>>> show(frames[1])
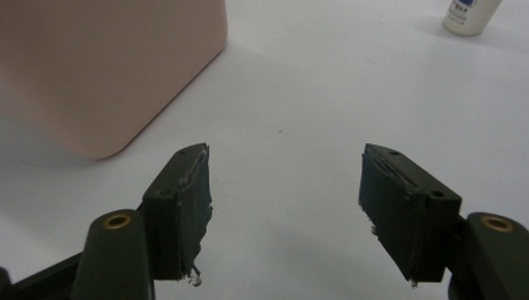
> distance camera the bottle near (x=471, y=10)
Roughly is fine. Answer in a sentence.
Looking through the camera, the bottle near (x=471, y=10) is about 222 mm away.
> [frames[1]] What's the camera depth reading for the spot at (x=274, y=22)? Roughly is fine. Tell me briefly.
The spot at (x=274, y=22) is at a depth of 256 mm.
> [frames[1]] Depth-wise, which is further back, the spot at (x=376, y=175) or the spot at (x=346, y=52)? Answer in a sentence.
Looking at the spot at (x=376, y=175) and the spot at (x=346, y=52), the one further back is the spot at (x=346, y=52).
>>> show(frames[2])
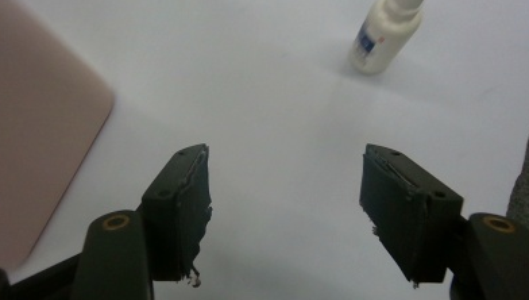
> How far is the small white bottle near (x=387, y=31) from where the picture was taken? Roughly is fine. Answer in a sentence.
The image puts the small white bottle near (x=387, y=31) at a depth of 174 mm.
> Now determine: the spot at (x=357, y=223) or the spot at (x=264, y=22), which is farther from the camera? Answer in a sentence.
Comparing the spot at (x=357, y=223) with the spot at (x=264, y=22), the object at greater depth is the spot at (x=264, y=22).
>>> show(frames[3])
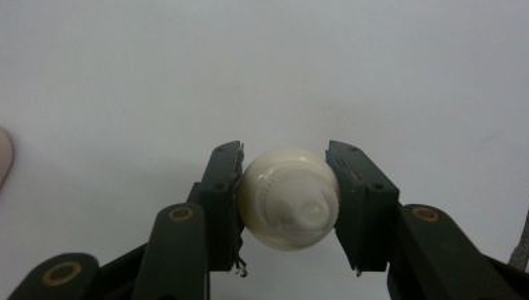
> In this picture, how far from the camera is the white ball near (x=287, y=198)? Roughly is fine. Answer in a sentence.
The estimated depth of the white ball near (x=287, y=198) from the camera is 79 mm.
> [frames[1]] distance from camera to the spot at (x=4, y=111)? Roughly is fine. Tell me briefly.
The spot at (x=4, y=111) sits 187 mm from the camera.
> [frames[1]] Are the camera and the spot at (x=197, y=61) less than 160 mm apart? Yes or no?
no
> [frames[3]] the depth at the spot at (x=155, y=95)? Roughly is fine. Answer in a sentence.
The spot at (x=155, y=95) has a depth from the camera of 172 mm.
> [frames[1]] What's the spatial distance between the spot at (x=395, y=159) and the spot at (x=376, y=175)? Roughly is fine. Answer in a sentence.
The segment joining the spot at (x=395, y=159) and the spot at (x=376, y=175) has a length of 7 mm.
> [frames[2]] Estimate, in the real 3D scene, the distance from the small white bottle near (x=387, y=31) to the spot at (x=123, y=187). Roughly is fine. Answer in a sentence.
The distance of the small white bottle near (x=387, y=31) from the spot at (x=123, y=187) is about 200 mm.
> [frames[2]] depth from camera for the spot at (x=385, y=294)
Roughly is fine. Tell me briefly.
The spot at (x=385, y=294) is at a depth of 189 mm.
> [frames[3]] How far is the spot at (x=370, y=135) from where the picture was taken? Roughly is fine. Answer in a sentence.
The z-distance from the camera to the spot at (x=370, y=135) is 174 mm.
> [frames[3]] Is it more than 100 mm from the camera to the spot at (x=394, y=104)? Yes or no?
yes
